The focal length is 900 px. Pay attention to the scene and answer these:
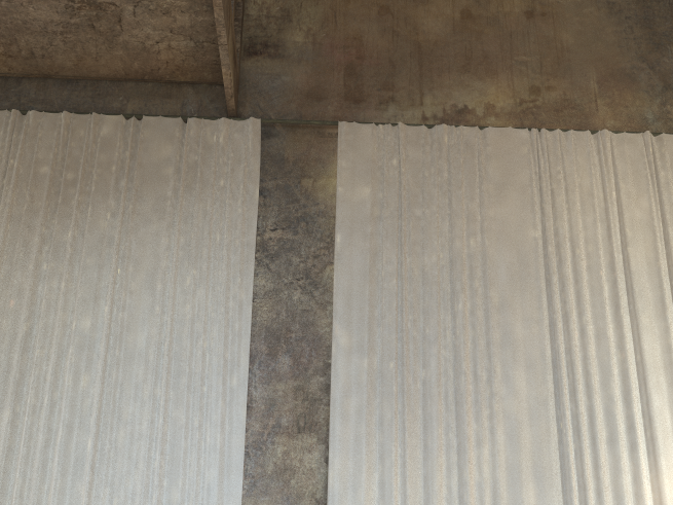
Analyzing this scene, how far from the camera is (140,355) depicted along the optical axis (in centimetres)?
1015

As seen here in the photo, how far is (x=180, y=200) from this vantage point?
11.2 metres

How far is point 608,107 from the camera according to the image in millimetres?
12354

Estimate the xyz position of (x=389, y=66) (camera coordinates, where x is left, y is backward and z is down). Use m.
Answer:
(-0.73, -12.61, -2.48)

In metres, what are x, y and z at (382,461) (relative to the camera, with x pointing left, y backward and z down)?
(-0.50, -9.59, 2.25)

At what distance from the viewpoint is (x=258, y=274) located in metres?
10.9

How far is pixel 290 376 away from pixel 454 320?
202cm

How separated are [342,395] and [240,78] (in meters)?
4.76

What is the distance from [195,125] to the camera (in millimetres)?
11790

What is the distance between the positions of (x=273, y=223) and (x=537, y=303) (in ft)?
11.0

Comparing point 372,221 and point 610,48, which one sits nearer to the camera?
point 372,221

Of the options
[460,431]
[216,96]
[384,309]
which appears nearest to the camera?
[460,431]

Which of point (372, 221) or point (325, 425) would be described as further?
point (372, 221)

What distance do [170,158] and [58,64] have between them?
2.01 metres

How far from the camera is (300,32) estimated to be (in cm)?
1287

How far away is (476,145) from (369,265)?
228 centimetres

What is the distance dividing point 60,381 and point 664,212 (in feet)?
24.7

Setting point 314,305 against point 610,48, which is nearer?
point 314,305

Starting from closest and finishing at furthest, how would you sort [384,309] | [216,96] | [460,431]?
1. [460,431]
2. [384,309]
3. [216,96]

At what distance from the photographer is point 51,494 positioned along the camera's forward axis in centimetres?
929

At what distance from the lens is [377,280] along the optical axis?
10.8 metres

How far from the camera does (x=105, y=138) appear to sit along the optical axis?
38.2 feet

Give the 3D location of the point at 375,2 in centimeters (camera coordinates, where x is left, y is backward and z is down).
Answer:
(-56, -1319, -345)
